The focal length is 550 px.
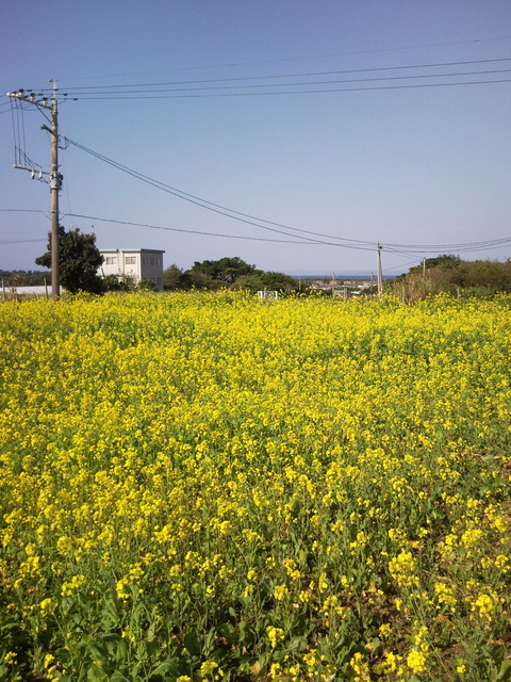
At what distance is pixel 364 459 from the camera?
16.6 feet

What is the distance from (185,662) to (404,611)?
1.44m

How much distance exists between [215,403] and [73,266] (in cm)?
3347

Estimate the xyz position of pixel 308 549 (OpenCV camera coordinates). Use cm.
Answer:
(39, 155, 405)

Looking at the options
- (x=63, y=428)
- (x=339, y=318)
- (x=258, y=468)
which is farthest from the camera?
(x=339, y=318)

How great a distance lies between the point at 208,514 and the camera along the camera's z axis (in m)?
4.36

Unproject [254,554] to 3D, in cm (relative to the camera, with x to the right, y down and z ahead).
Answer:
(0, 154, 394)

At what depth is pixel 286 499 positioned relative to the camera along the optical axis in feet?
15.0

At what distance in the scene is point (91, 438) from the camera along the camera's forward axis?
19.9 ft

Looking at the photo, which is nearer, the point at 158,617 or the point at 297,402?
the point at 158,617

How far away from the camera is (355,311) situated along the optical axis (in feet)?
58.2

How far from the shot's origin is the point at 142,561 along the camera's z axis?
391 centimetres

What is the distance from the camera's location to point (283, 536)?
424 cm

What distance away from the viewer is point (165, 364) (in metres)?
9.90

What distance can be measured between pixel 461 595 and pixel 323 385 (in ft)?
16.4

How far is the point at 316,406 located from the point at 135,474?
2616mm

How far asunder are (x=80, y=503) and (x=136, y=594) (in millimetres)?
1645

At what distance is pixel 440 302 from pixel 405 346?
389 inches

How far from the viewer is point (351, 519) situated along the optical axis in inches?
160

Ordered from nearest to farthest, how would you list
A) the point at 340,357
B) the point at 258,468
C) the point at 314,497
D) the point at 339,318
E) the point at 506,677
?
the point at 506,677 < the point at 314,497 < the point at 258,468 < the point at 340,357 < the point at 339,318

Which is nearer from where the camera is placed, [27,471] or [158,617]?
[158,617]

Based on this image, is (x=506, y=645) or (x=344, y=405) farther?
(x=344, y=405)

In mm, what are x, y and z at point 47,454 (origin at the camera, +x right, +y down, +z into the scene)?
(-2256, 1229, 5910)
